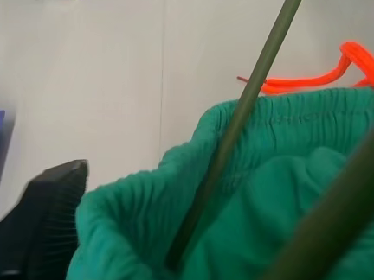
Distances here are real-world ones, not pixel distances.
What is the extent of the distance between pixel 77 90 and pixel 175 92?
0.123 meters

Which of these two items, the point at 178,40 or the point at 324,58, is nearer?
the point at 324,58

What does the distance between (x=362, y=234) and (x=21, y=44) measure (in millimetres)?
469

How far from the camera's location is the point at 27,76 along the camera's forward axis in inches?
16.21

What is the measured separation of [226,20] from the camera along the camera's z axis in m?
0.303

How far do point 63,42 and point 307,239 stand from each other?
39.1cm

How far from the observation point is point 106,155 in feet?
1.031

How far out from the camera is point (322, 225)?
0.080 m

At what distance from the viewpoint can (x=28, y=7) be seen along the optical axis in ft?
1.521

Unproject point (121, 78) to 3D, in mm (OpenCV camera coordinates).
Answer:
(-66, -62, 337)

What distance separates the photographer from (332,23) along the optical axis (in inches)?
10.00

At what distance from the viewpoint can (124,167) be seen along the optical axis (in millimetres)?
302

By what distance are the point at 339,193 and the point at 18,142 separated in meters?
0.377

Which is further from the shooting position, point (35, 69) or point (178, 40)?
point (35, 69)

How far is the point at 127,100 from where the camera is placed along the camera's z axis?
0.324 m

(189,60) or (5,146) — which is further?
(5,146)

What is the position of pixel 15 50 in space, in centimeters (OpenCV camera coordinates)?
(-23.3, -12.3, 44.3)
